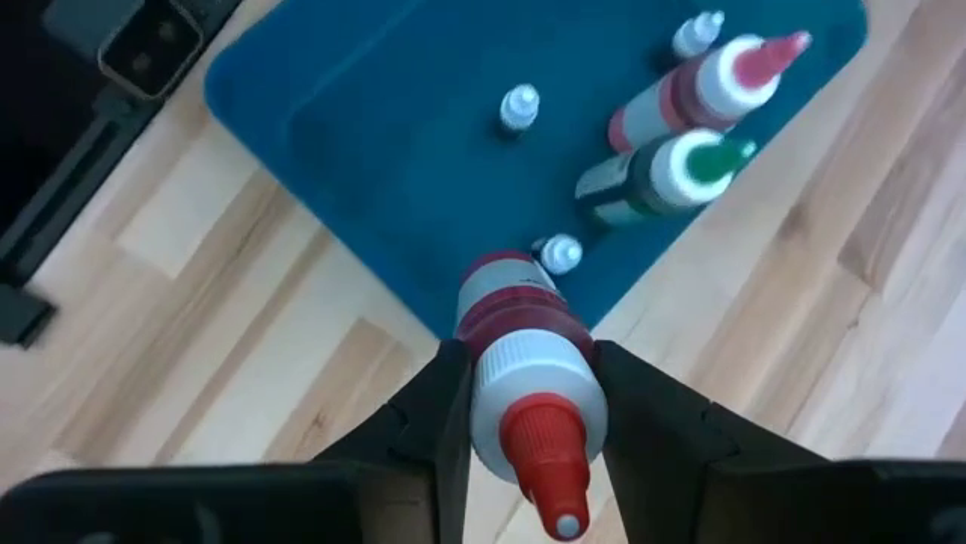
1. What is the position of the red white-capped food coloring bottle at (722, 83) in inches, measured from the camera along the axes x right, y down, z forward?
(3.7, -2.9, 7.4)
